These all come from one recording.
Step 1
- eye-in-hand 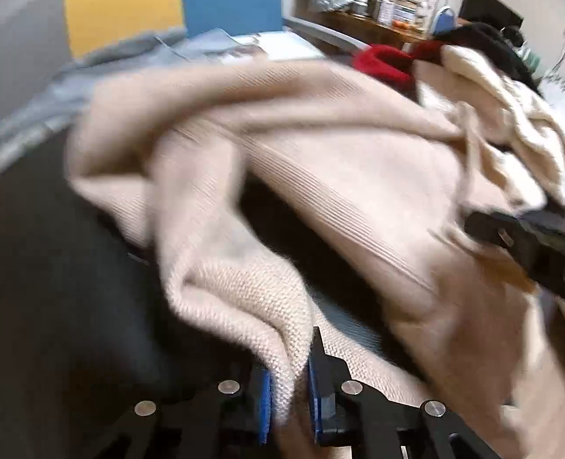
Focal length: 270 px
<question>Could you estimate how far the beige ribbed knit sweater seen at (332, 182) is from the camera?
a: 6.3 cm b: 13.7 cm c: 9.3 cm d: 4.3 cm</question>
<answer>b</answer>
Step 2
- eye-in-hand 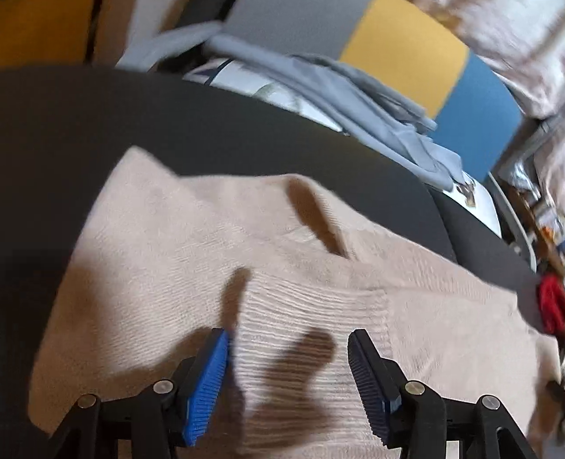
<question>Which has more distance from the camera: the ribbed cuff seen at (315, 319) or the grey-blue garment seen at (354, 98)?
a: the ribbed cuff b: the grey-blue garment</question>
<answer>b</answer>
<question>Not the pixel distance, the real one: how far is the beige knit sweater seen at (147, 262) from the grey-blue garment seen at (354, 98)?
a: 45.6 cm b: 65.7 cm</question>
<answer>b</answer>
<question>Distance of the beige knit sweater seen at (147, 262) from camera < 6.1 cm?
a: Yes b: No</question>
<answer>b</answer>
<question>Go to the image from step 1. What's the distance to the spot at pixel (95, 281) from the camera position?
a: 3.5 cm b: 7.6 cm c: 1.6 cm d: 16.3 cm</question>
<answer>d</answer>
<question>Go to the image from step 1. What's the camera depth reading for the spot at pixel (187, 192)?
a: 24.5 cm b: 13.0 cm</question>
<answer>b</answer>
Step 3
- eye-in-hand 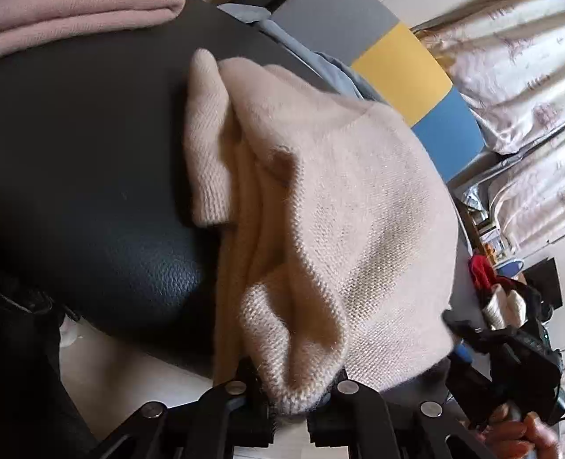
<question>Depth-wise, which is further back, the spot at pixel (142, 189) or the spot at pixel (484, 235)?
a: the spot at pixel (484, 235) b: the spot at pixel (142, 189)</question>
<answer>a</answer>
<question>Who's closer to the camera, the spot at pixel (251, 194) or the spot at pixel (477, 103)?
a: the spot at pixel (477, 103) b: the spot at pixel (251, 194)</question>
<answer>b</answer>
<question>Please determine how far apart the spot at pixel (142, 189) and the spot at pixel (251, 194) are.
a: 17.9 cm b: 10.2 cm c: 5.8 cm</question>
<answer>c</answer>
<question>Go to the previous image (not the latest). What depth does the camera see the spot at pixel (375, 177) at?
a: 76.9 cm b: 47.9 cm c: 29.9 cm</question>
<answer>c</answer>
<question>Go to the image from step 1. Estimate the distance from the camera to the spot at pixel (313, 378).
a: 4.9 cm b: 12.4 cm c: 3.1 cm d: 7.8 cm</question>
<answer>d</answer>
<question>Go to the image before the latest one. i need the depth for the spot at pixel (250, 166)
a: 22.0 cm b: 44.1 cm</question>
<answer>a</answer>
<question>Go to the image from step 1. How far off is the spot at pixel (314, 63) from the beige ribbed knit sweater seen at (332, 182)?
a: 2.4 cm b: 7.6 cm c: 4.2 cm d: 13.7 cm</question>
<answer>b</answer>
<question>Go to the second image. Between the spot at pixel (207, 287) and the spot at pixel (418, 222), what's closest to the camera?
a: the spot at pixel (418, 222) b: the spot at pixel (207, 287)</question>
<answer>b</answer>
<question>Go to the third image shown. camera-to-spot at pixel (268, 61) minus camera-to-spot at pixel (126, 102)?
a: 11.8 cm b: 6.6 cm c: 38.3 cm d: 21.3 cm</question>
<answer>d</answer>
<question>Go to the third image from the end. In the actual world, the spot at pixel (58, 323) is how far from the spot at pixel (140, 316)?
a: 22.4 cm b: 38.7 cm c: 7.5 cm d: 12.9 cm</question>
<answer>c</answer>
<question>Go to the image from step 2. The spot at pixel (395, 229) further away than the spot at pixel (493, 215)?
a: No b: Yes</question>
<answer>a</answer>
